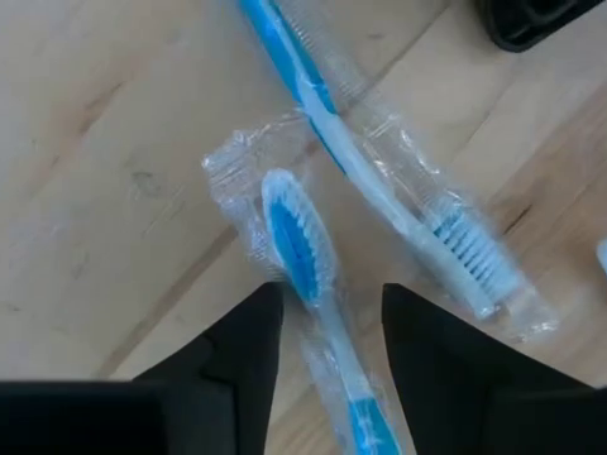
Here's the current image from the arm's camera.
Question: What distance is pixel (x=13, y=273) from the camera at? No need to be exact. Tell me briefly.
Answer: It's 94 mm away.

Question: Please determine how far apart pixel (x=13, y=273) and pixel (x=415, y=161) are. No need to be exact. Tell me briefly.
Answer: About 99 mm, straight-line.

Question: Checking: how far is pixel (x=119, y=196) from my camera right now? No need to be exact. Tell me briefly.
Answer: About 93 mm.

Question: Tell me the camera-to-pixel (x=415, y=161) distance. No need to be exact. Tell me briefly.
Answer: Roughly 100 mm.

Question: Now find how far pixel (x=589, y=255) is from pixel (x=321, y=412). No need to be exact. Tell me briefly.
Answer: Close to 83 mm.

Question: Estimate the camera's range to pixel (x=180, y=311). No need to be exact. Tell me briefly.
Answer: Looks like 100 mm.

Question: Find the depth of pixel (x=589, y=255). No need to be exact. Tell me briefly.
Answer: 111 mm from the camera.

